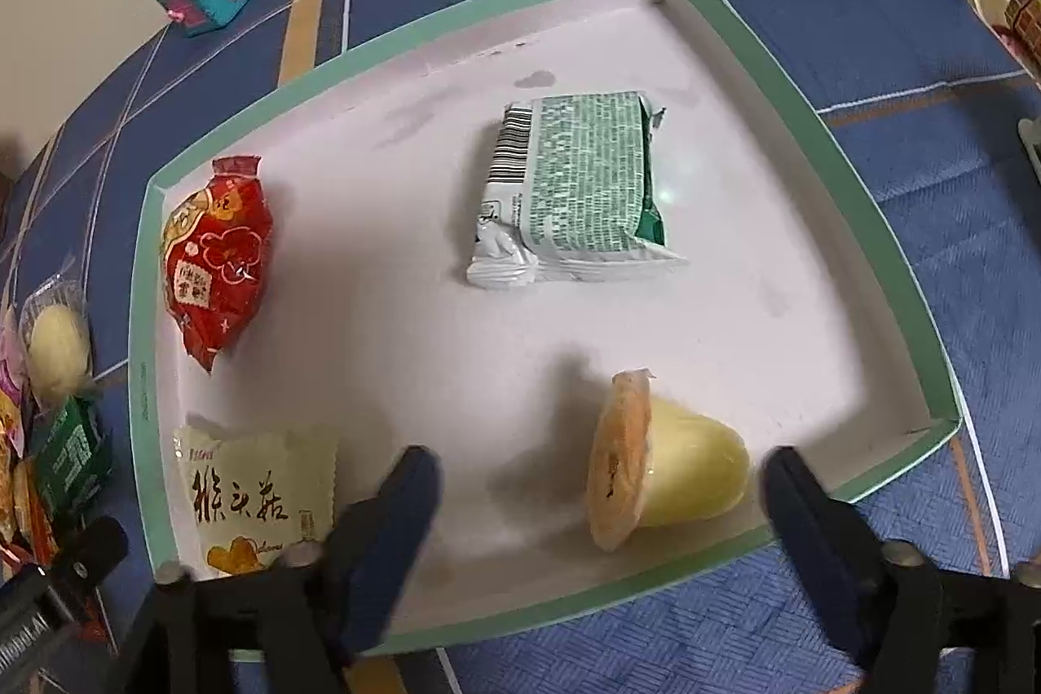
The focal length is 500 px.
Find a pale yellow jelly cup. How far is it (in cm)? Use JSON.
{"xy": [664, 465], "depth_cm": 11.1}
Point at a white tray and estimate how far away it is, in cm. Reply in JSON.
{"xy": [796, 329], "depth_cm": 15.9}
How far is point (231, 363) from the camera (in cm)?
17.4
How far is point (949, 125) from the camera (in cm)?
18.2
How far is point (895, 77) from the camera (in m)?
0.192
